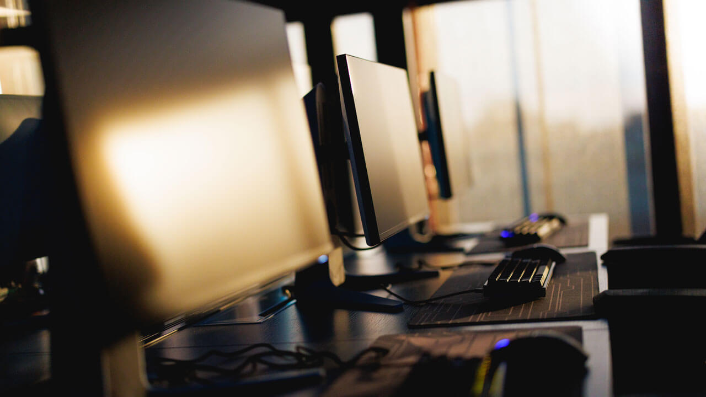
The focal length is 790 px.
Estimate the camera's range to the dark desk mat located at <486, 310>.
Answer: Depth: 1.280 m.
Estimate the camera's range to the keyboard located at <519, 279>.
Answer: Depth: 1.355 m.
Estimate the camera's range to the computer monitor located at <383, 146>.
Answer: Depth: 1.456 m.
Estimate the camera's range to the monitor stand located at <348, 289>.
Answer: Depth: 1.424 m.
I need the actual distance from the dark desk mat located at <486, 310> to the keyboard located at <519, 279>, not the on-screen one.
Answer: roughly 0.112 m
